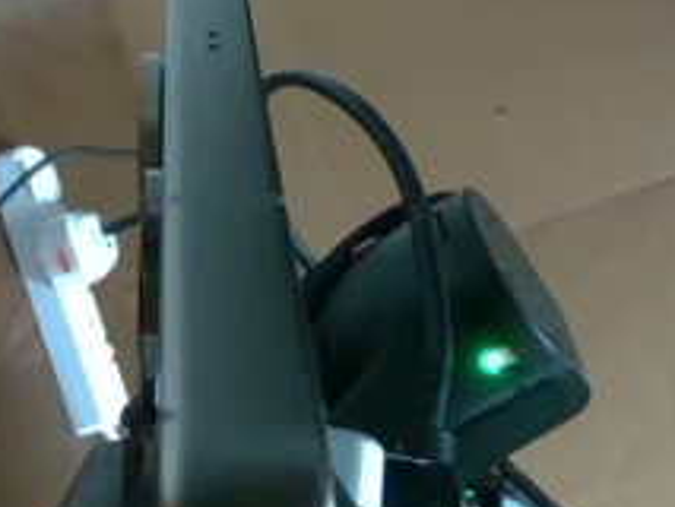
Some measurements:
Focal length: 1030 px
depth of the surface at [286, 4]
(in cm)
Approximately 111.0 cm.
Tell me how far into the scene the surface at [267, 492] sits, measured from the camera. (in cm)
The surface at [267, 492] sits about 6.3 cm away.
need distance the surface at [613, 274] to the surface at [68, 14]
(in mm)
Roughly 606 mm in a straight line.
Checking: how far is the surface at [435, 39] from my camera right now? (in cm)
It's about 108.3 cm away.
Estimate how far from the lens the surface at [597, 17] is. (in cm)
Roughly 104.9 cm.
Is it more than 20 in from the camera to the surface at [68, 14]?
yep
